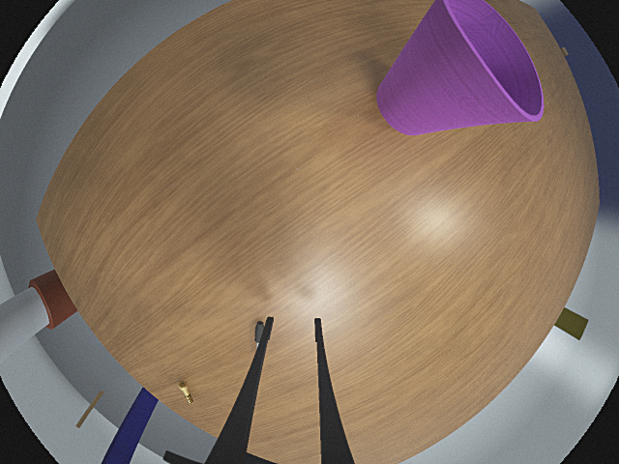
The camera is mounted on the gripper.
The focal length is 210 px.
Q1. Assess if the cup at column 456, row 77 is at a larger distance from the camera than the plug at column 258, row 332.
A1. nope

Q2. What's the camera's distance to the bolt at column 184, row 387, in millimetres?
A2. approx. 171 millimetres

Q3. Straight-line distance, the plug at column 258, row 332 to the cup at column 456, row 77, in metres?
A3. approx. 0.220 metres

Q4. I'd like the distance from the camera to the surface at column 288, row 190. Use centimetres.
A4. approx. 15.8 centimetres

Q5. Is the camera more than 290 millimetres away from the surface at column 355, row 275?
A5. nope

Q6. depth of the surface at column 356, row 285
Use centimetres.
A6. approx. 17.8 centimetres

